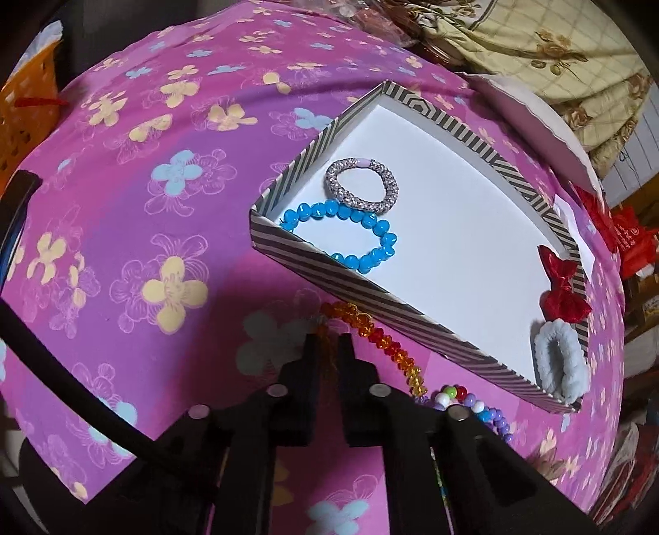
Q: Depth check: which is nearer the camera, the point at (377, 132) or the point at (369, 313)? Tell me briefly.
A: The point at (369, 313), it seems.
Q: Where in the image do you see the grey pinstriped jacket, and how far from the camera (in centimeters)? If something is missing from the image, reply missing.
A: missing
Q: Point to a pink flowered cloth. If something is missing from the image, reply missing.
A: (164, 205)
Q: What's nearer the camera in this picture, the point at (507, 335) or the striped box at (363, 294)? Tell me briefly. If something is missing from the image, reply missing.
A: It looks like the striped box at (363, 294) is nearer.
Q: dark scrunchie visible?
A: no
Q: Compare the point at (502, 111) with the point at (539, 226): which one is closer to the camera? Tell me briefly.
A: That would be the point at (539, 226).
